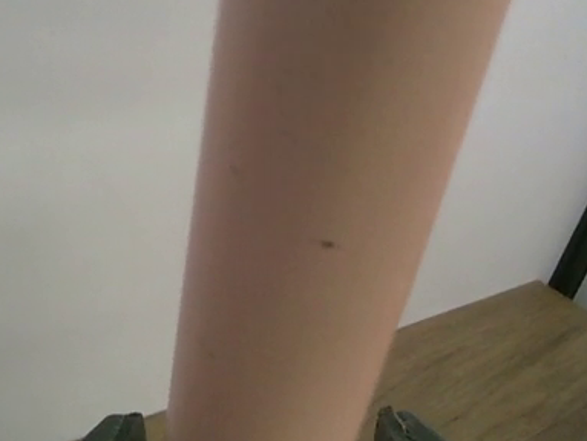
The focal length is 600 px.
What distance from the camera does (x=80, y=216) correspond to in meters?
0.36

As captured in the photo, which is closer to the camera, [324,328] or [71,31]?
[324,328]

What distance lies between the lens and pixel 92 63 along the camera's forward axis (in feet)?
1.04

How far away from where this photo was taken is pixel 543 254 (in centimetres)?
79.1

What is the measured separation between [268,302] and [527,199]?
675 millimetres

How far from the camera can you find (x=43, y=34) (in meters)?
0.30

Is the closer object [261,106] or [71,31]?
[261,106]

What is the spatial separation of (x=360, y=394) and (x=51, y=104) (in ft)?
0.94

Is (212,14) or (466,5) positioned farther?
(212,14)

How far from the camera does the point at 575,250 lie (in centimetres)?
81.5

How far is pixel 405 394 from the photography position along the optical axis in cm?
57.0

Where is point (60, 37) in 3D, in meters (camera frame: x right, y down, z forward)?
(-0.119, -0.094, 0.301)

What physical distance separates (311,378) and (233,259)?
17 mm

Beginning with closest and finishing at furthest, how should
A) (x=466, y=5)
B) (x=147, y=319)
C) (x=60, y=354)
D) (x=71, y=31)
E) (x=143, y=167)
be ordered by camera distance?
(x=466, y=5), (x=71, y=31), (x=143, y=167), (x=60, y=354), (x=147, y=319)

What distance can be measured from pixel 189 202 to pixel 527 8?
33.4cm

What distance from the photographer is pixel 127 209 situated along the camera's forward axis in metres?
0.38

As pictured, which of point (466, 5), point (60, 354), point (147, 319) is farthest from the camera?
point (147, 319)

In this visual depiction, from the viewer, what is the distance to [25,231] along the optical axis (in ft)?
1.12

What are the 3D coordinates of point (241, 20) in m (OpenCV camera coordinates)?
(-0.005, -0.020, 0.061)

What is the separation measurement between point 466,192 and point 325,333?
560mm

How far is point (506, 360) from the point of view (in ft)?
2.12

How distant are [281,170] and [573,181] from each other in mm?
753

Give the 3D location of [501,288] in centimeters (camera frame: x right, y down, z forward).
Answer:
(26.0, 8.6, 76.7)
